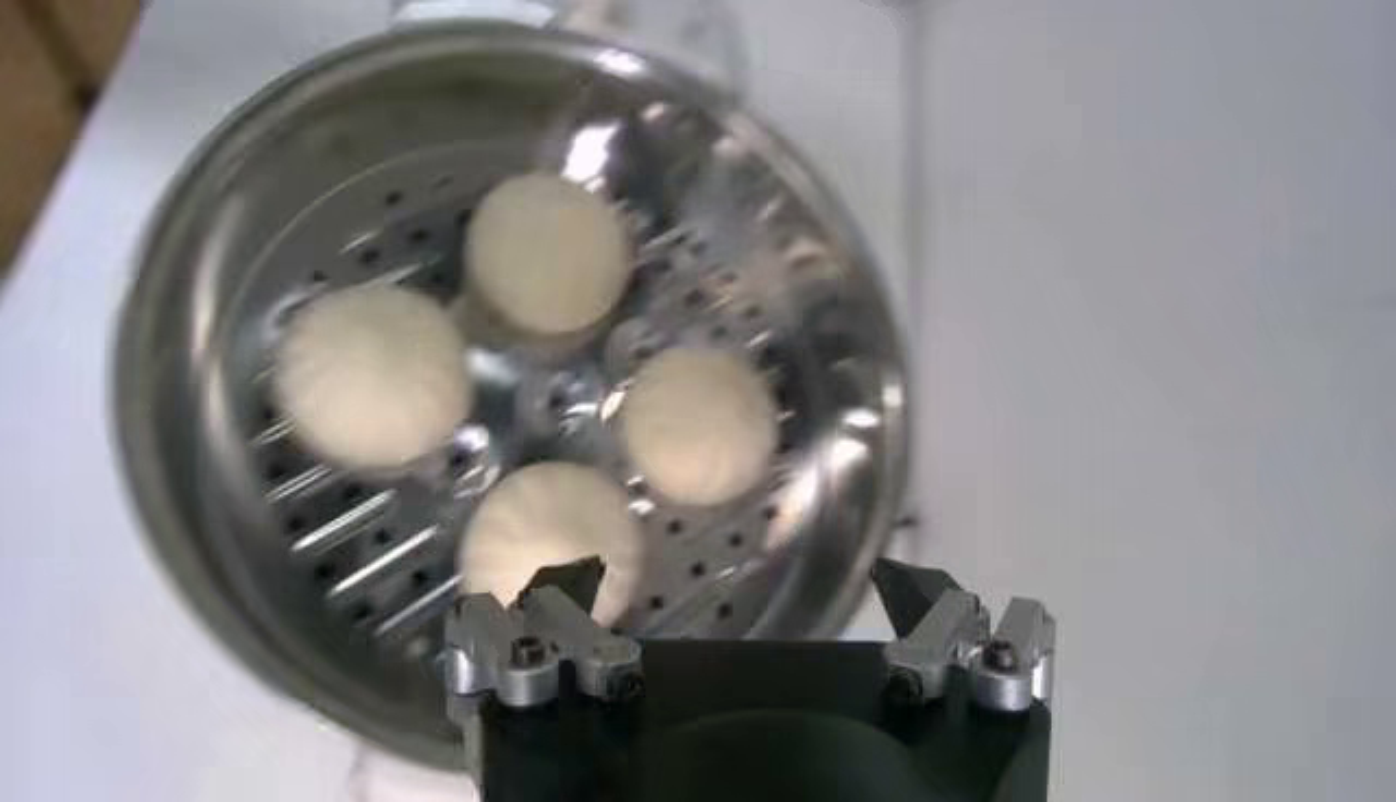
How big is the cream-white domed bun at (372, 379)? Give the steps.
Actual size ≈ 7.3 cm
Edges: (372, 286), (372, 469)
Apparent size = 469 - 286 = 183 px
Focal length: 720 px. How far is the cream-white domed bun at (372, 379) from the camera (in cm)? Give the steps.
Distance = focal length × actual size / apparent size = 720 × 7.3 / 183 = 28.7 cm
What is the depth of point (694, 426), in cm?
31.4
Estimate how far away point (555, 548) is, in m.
0.274
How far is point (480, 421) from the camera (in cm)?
32.5
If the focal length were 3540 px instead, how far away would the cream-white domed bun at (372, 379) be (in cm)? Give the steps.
Distance = focal length × actual size / apparent size = 3540 × 7.3 / 183 = 141.2 cm
